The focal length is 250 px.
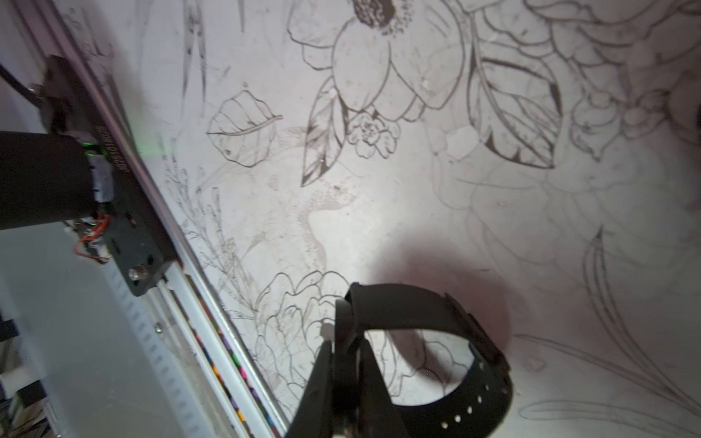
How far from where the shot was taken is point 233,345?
0.182m

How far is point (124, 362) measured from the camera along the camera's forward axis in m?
0.260

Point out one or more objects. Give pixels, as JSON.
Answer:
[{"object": "black watch", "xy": [417, 307]}]

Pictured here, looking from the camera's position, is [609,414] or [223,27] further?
[223,27]

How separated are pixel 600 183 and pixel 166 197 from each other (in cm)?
24.7

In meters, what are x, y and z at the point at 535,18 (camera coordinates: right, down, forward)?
(0.064, -0.062, 0.083)

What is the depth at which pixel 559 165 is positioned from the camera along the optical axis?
8.6 cm

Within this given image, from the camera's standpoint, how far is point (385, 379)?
13.1 cm

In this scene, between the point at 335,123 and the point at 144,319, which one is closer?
the point at 335,123

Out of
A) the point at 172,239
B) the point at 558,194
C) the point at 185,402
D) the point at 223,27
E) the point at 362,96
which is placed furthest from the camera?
the point at 185,402

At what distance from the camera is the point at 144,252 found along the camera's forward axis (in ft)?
0.636

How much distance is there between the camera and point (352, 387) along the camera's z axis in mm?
72

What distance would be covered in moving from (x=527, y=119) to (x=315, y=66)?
0.092 metres

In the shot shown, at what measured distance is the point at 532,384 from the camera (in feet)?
0.332

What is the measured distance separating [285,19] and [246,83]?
38 millimetres

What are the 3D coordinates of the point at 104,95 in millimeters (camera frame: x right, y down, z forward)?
(-199, -92, 204)

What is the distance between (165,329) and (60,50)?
0.817ft

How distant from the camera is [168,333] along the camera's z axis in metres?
0.212
